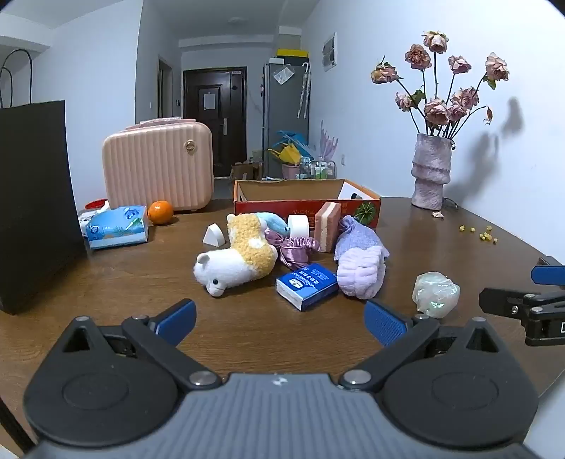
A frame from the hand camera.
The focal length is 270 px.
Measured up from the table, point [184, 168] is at 12.0 cm.
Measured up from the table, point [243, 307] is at 0.0 cm.
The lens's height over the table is 22.0 cm.
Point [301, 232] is 3.6 cm above the table.
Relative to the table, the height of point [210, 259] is 5.1 cm.
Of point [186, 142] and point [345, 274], point [186, 142] is higher.
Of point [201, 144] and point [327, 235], point [327, 235] is lower.
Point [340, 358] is 0.0 cm above the table.
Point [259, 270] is 3.0 cm above the table.
